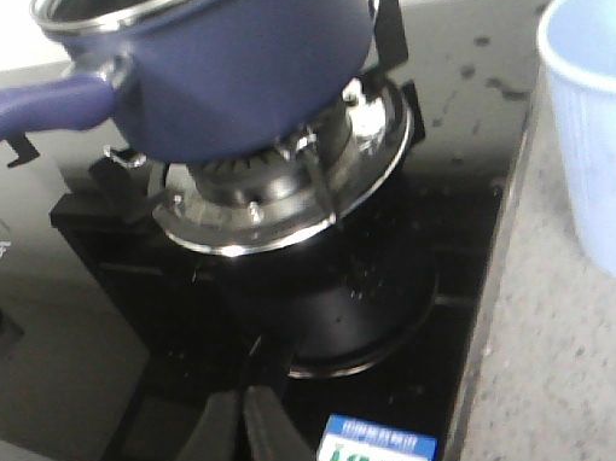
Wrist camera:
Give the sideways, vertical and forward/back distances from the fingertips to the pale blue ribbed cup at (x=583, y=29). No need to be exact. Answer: Head 13 cm to the right, 8 cm up and 14 cm forward.
